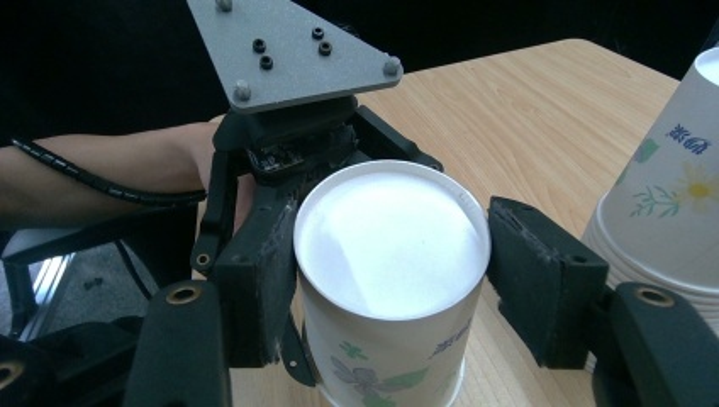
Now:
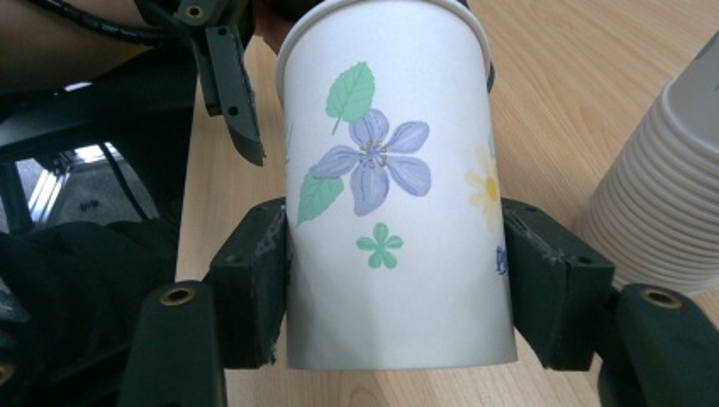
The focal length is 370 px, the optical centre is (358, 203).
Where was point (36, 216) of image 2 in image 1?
[40, 298]
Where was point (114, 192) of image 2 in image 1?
[118, 268]
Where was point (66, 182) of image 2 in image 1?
[71, 261]
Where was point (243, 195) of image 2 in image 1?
hidden
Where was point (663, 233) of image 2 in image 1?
hidden
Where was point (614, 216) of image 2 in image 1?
hidden
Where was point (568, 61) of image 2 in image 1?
[535, 144]
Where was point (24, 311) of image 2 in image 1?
out of view
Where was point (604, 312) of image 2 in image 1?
on the gripper
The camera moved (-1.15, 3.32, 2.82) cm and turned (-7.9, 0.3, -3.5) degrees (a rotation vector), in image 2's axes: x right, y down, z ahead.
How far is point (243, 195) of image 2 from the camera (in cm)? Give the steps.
Match in image 1: hidden, so can't triangulate
Depth ≈ 27.8 cm
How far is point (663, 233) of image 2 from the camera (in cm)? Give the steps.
Match in image 1: hidden, so can't triangulate
Depth ≈ 17.1 cm
